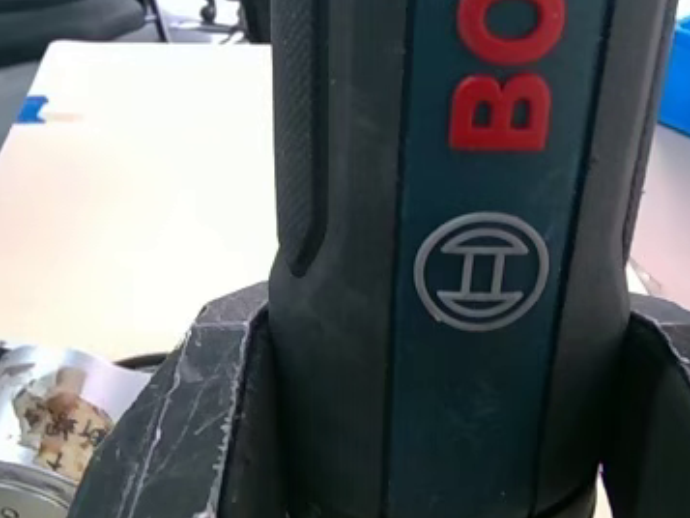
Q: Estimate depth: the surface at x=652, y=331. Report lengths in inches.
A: 2.9 inches.
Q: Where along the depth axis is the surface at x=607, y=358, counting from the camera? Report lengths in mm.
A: 76 millimeters.
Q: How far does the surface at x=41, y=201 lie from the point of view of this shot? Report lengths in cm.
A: 49.1 centimeters.
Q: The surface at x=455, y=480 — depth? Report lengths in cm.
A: 7.6 centimeters.
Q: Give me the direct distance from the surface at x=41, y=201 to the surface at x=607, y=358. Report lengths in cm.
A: 47.2 centimeters.
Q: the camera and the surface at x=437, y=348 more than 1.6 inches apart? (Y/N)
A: Y.
